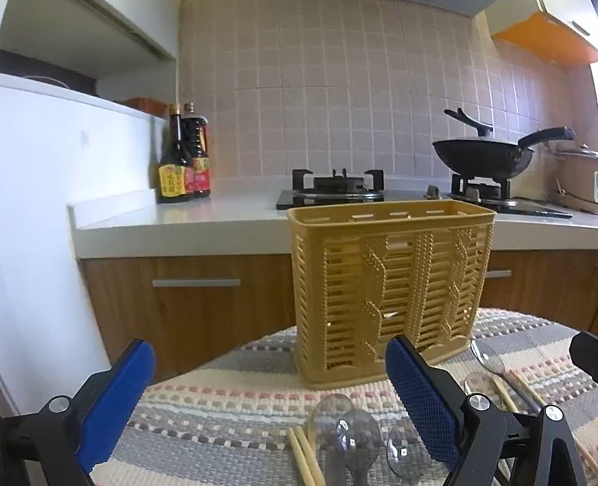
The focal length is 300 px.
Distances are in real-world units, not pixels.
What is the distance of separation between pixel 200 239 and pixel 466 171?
27.21 inches

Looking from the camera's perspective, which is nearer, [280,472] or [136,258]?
[280,472]

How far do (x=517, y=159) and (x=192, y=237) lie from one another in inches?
29.49

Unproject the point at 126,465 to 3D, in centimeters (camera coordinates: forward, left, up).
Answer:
(14.7, 12.0, -15.9)

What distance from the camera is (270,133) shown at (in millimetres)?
949

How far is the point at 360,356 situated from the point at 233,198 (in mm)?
603

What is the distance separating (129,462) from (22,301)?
0.984ft

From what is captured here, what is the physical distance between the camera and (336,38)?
2.866ft

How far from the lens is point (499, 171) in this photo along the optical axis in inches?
25.26

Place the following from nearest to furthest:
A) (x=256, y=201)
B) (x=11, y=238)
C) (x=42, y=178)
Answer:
(x=11, y=238) < (x=42, y=178) < (x=256, y=201)

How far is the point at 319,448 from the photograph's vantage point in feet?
0.584

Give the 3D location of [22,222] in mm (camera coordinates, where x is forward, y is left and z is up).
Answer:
(289, 378, 36)

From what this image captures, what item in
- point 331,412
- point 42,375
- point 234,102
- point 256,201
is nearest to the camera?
point 331,412

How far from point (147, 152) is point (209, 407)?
69.9cm

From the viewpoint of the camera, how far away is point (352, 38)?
2.867ft

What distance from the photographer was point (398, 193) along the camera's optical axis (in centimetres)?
80.2

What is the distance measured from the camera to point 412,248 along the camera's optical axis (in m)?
0.217

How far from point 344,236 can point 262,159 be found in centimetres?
82.3

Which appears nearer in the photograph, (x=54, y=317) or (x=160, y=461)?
(x=160, y=461)

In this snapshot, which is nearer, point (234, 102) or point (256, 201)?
point (256, 201)

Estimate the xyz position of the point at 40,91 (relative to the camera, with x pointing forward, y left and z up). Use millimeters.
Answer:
(291, 383, 242)

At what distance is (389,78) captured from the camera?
91.3 cm

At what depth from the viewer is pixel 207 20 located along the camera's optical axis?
2.744ft
